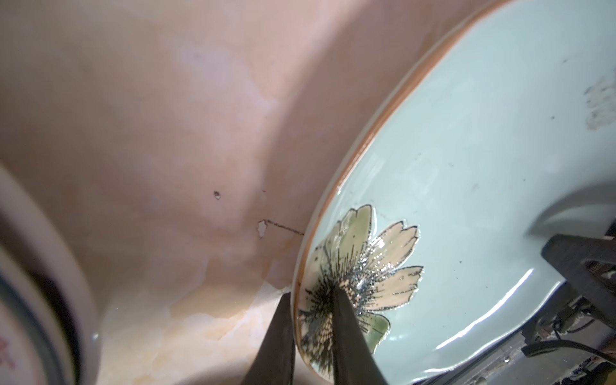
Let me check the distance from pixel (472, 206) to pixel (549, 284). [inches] 4.4 in.
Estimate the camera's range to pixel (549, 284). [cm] 14.6 cm.
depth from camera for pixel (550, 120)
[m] 0.088 m.
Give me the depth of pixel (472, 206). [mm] 100 mm.
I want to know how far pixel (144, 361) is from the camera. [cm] 9.0 cm.
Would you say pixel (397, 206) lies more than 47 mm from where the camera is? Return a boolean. True
